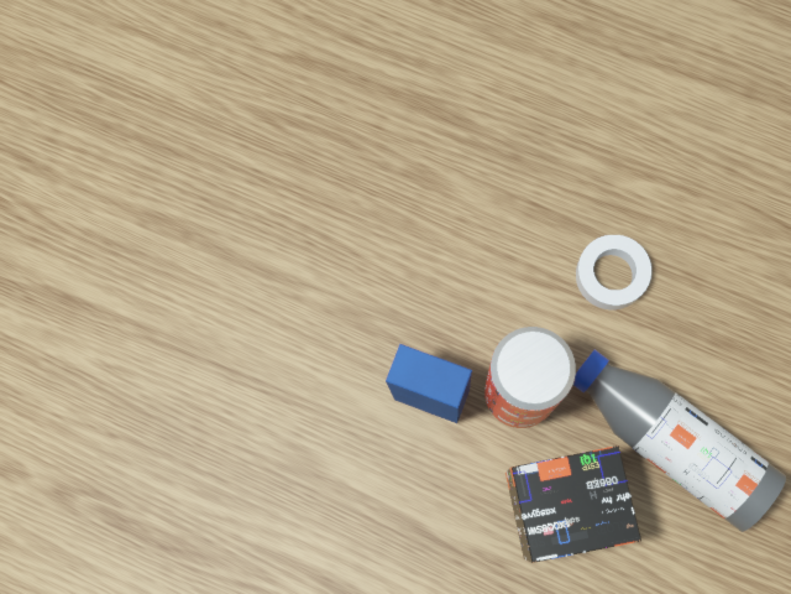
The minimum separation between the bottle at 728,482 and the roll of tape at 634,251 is 4 cm.
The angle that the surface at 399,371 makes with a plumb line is 90 deg.
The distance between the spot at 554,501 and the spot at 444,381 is 11 cm.
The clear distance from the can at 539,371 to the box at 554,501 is 3 cm.
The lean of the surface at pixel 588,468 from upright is 90 deg.
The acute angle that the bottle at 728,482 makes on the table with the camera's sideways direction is 39 deg.
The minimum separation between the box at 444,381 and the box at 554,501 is 5 cm.
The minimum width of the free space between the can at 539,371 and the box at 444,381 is 1 cm.
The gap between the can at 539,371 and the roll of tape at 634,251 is 6 cm.
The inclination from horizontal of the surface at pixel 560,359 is 1 deg.
